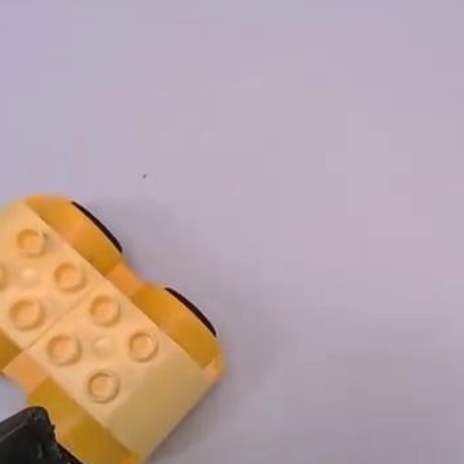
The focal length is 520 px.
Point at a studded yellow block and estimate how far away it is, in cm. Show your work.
Location: (35, 296)
Edge pixels: (18, 384), (128, 267)
Apparent size = sqrt((128 - 18)^2 + (384 - 267)^2) = 161 px
Real size: about 5.0 cm
Depth = focal length * real size / apparent size = 520 * 5.0 / 161 = 16.1 cm
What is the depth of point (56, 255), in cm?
16.2
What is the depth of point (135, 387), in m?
0.156
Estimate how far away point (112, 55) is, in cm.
23.7
